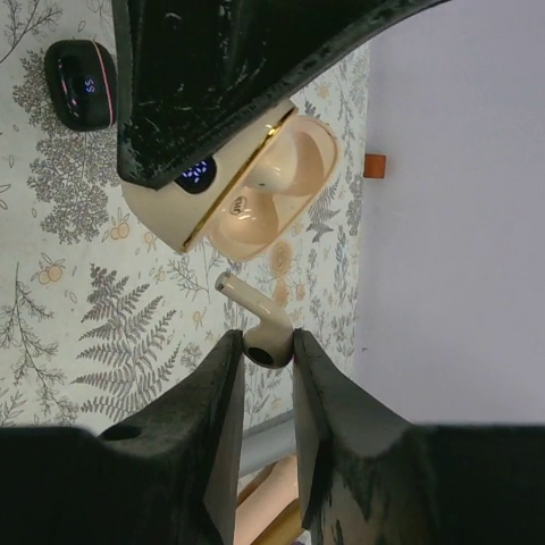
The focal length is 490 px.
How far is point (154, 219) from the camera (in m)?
0.14
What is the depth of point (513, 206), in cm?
56.1
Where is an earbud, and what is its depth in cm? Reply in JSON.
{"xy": [267, 340], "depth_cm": 13.7}
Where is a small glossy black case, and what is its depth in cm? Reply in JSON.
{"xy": [80, 65], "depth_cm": 29.1}
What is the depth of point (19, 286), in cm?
30.2
